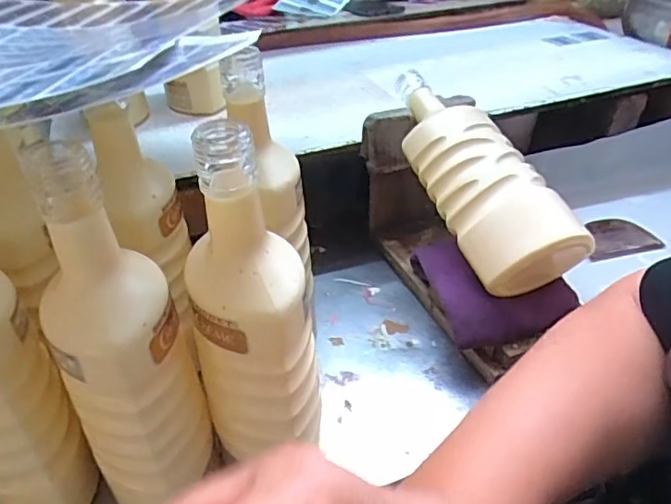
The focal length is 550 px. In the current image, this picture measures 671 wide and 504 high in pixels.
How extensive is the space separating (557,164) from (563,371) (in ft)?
1.532

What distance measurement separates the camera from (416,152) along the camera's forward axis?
49.5cm

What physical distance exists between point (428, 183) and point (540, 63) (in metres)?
0.420

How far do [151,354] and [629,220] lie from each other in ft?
1.913

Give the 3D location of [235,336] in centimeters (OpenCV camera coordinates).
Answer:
(-5.3, 4.5, 29.4)

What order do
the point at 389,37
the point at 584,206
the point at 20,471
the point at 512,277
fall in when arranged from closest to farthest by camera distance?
the point at 20,471
the point at 512,277
the point at 584,206
the point at 389,37

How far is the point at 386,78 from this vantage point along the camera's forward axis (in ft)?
2.382

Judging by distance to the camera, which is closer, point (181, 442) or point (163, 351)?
point (163, 351)

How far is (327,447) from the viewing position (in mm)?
420

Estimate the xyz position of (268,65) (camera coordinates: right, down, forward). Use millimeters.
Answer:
(-89, -250, 742)

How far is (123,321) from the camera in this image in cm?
28.0

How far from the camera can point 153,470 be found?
1.062 feet

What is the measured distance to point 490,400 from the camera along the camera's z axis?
0.983ft

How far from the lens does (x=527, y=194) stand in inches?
17.80

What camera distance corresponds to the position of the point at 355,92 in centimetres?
68.7

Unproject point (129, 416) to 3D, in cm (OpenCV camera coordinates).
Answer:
(-11.1, 8.8, 29.6)

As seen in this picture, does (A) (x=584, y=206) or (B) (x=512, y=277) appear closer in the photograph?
(B) (x=512, y=277)

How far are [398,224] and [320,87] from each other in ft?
0.703

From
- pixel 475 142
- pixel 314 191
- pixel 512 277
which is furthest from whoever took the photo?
pixel 314 191

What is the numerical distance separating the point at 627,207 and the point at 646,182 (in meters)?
0.070

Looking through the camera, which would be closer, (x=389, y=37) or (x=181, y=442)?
(x=181, y=442)

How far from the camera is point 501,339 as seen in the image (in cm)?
45.4

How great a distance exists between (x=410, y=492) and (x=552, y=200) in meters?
0.304
